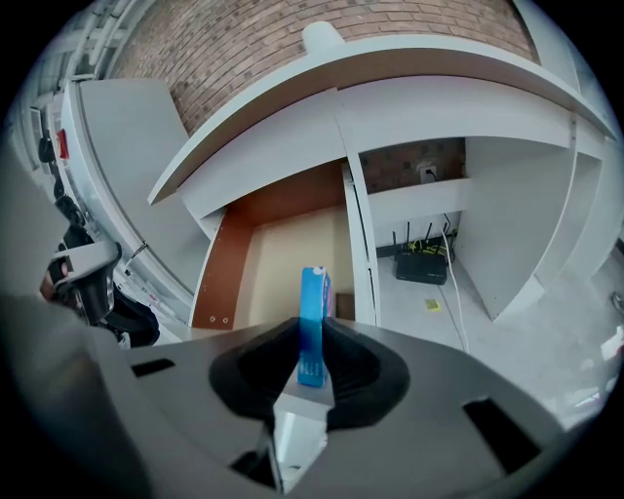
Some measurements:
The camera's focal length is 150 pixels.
closer one (point 234,323, the router) ... Point 234,323.
small blue box position in the image ... 315,327
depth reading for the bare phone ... Not in view.
depth of point 191,253 ... 21 in.
